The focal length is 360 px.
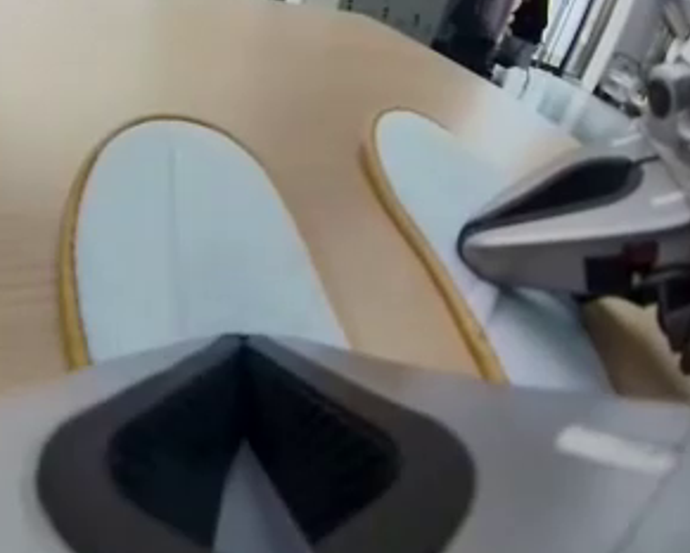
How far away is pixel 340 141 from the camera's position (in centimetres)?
22.7

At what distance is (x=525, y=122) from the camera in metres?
0.452

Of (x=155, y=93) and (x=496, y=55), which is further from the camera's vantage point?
(x=496, y=55)

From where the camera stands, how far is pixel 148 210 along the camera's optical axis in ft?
0.425

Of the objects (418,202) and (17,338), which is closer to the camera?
(17,338)

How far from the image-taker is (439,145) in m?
0.259

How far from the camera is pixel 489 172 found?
27.3 centimetres

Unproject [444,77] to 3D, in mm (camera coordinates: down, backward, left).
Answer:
(-275, -479, -161)

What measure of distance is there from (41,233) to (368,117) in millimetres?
247

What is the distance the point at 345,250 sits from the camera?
0.168 meters

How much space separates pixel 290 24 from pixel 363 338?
486mm

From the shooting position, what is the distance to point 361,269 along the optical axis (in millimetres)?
168

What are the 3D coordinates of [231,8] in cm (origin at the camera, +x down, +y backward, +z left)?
(-41.4, -42.8, 15.6)

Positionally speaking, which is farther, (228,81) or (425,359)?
(228,81)

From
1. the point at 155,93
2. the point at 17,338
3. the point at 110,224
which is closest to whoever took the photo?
the point at 17,338

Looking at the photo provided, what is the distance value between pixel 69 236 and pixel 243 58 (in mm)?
264

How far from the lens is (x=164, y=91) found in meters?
0.207

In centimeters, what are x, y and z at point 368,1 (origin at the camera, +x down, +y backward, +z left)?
(-152.8, -169.2, -24.1)

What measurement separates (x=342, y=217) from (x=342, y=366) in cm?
9.6

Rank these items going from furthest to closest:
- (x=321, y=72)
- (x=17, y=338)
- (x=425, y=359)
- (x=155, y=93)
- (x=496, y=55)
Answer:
(x=496, y=55), (x=321, y=72), (x=155, y=93), (x=425, y=359), (x=17, y=338)

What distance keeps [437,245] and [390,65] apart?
1.130ft

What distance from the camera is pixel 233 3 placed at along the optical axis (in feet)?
1.482

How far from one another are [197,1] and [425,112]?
411 mm
